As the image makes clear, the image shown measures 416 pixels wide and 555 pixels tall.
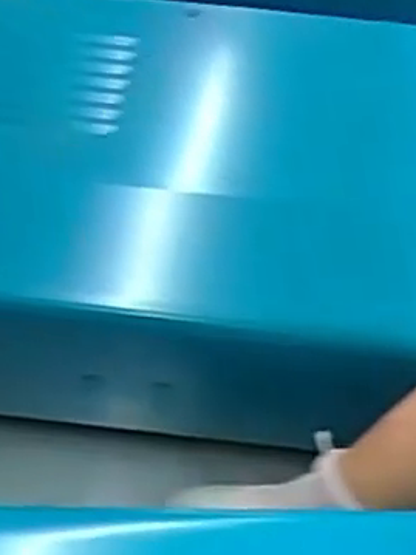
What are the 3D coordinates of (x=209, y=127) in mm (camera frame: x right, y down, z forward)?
(1, -74, 504)

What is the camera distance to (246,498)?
0.440m

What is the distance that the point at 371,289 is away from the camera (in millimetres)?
453

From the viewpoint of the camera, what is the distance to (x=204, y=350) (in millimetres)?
460

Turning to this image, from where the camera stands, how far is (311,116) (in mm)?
513

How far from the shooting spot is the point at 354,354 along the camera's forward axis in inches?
17.51

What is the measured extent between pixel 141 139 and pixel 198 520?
25.5 cm

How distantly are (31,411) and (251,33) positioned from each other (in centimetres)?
22.9

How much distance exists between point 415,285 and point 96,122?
175mm

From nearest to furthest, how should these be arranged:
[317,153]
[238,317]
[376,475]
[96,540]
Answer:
[96,540] → [376,475] → [238,317] → [317,153]

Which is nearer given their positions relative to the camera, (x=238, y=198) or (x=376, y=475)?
(x=376, y=475)

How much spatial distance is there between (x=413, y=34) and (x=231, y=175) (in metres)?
0.135

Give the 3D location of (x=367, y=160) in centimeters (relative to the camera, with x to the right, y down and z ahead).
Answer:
(7.8, -5.8, 49.8)

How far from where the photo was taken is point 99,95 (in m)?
0.514

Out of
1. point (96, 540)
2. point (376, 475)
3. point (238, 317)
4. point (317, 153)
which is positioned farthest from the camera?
point (317, 153)

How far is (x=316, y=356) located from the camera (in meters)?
0.450

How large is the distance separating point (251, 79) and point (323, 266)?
11.8 cm

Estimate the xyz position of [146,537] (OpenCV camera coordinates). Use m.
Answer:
(-0.017, 0.070, 0.275)

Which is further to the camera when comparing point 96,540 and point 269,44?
point 269,44

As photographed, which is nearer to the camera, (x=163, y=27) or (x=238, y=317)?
(x=238, y=317)

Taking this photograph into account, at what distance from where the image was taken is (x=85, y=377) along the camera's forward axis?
49.0cm

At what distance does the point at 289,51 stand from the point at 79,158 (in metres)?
0.131

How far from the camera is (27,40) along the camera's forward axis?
0.531m
